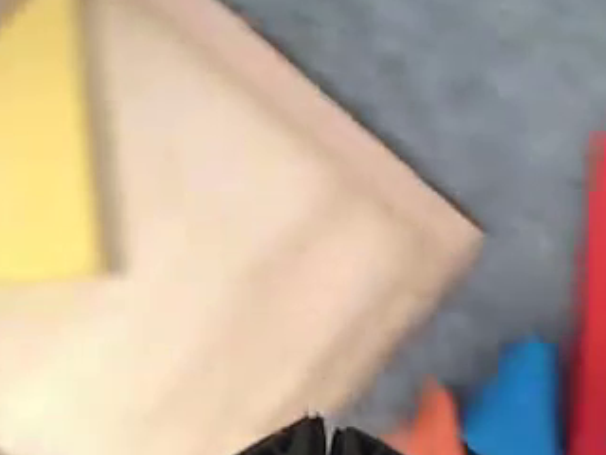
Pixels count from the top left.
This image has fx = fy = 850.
(1) what depth is point [266, 378] at
Round it.
Solution: 0.21 m.
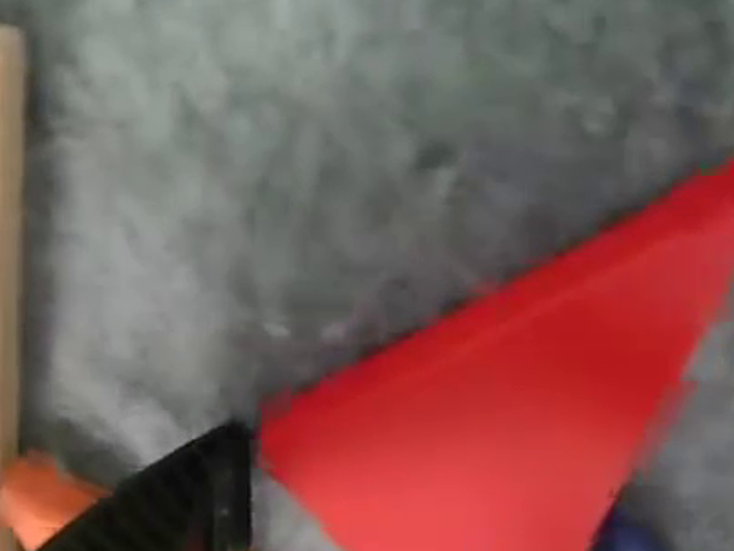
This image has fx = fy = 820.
(2) what depth is the red triangle located at [493, 421] at
Round it.
Solution: 0.11 m.
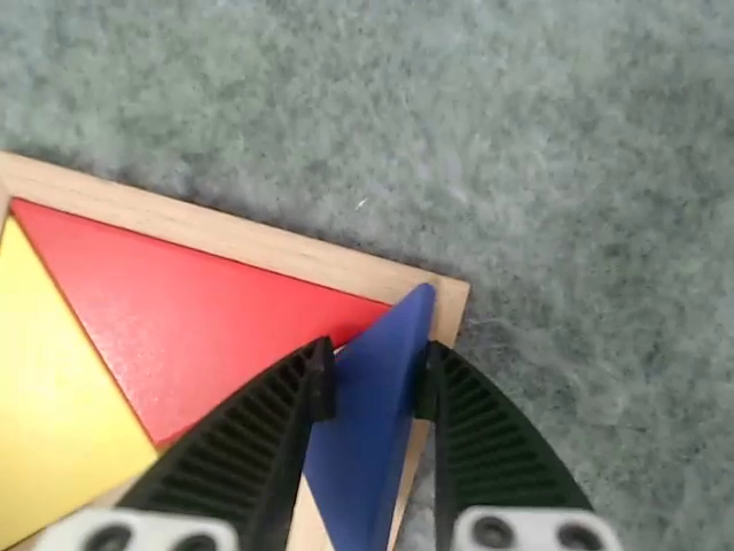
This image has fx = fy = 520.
(3) what depth is point [517, 502] at
Round it.
Solution: 0.08 m.
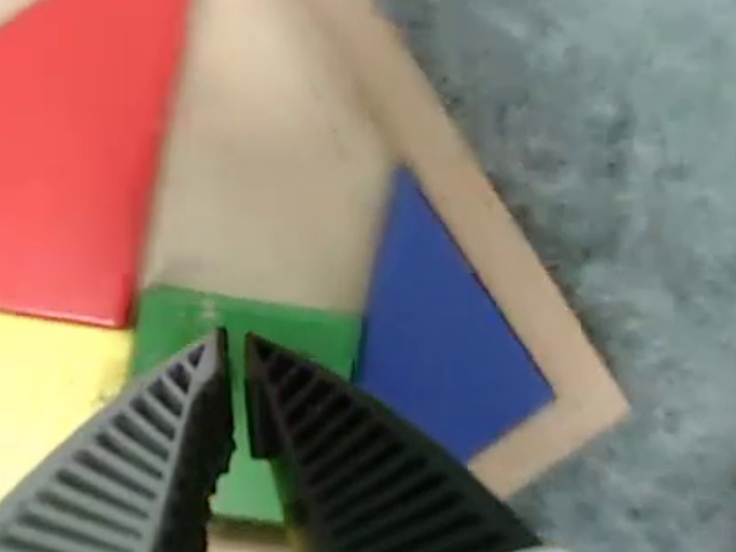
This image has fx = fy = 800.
(4) what depth is the large red triangle located at [9, 157] at
Round it.
Solution: 0.12 m.
